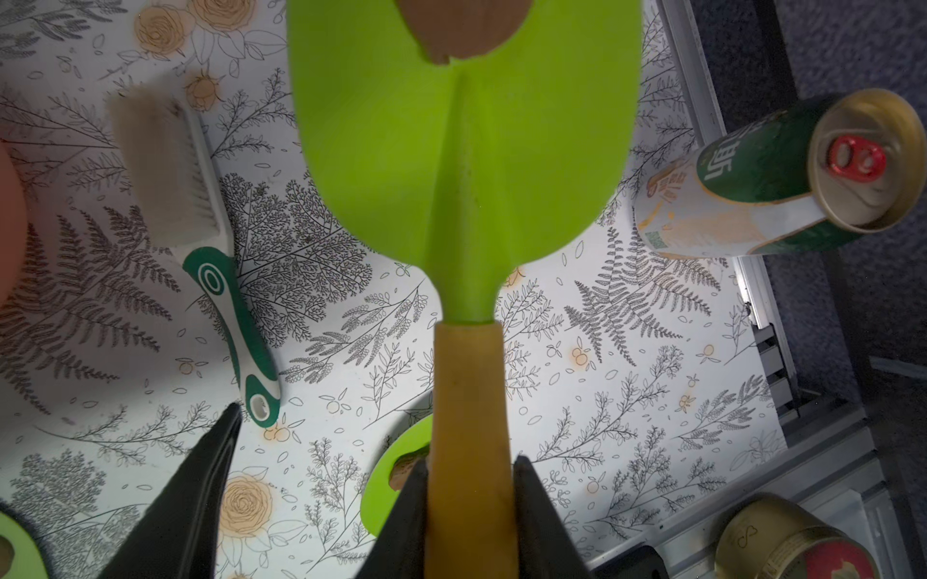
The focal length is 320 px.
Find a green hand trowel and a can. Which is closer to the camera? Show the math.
Green hand trowel: at (429, 159), depth ≈ 7.1 cm
Can: at (816, 175), depth ≈ 13.1 cm
Compare the depths: 7.1 < 13.1
Closer: green hand trowel
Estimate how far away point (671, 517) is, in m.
0.257
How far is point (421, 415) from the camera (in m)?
0.229
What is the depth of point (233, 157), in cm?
20.6
